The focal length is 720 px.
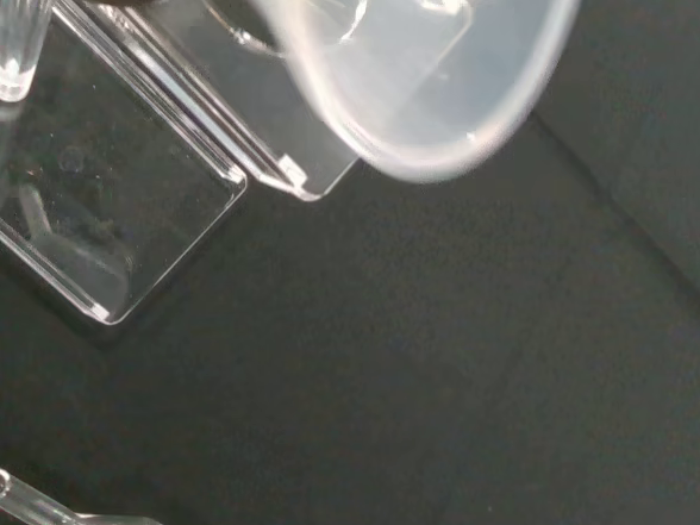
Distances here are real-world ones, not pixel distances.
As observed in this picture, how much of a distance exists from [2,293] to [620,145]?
1.310ft

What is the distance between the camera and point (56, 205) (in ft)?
1.030

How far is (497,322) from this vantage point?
0.424 meters

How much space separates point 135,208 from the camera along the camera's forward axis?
12.99 inches

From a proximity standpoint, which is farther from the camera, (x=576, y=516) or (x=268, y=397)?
(x=576, y=516)

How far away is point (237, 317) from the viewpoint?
0.345 meters

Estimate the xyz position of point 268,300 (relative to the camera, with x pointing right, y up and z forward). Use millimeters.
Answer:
(-40, -19, 354)

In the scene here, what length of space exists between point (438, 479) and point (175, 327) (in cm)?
16.1

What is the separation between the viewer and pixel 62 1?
1.079 ft

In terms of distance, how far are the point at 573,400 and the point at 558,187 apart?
135 mm

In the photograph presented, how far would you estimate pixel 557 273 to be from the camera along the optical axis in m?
0.455

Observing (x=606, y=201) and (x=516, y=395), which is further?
(x=606, y=201)

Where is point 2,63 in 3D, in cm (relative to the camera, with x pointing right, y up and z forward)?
(-13.3, 7.7, 28.4)

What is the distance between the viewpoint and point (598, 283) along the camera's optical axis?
18.53 inches

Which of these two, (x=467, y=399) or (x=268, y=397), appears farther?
(x=467, y=399)

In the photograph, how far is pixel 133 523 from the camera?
30.0 centimetres

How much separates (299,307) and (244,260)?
0.036 metres
